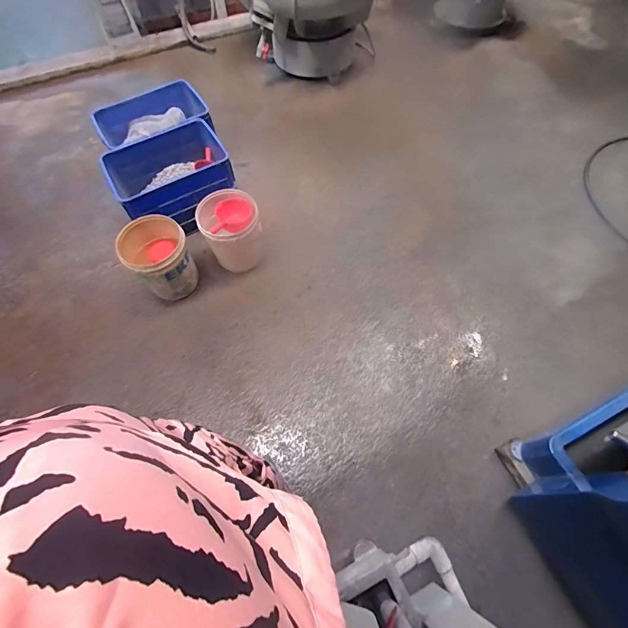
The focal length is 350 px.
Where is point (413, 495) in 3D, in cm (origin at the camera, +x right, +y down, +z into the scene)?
(41.4, 75.7, 146.2)

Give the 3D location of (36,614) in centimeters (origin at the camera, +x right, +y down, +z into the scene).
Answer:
(-6.6, 7.2, 8.4)

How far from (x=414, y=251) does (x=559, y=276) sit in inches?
31.57

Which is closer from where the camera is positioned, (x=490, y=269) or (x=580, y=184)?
(x=490, y=269)

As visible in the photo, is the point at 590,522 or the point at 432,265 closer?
the point at 590,522

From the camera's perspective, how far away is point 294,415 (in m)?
1.596

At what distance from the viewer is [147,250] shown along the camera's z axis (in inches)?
71.03

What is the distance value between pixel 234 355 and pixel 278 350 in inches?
8.49

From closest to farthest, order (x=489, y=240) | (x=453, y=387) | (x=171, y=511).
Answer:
(x=171, y=511) < (x=453, y=387) < (x=489, y=240)

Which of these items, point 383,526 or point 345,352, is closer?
point 383,526

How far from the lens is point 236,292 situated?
6.269 feet

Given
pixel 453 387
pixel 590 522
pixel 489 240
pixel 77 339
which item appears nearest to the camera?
pixel 590 522

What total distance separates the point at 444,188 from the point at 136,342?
210.1cm

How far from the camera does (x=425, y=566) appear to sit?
1.254m

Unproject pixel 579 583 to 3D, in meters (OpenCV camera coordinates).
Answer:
(0.845, 0.860, 1.120)

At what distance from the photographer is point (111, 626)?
3.48 inches

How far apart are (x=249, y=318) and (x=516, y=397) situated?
135.2 centimetres

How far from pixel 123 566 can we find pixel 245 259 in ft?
6.447

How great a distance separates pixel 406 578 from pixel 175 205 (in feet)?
6.547

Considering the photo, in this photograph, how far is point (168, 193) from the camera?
182.7 centimetres

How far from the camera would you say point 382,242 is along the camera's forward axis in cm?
212.0

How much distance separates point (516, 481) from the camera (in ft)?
4.677

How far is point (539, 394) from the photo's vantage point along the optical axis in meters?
1.677
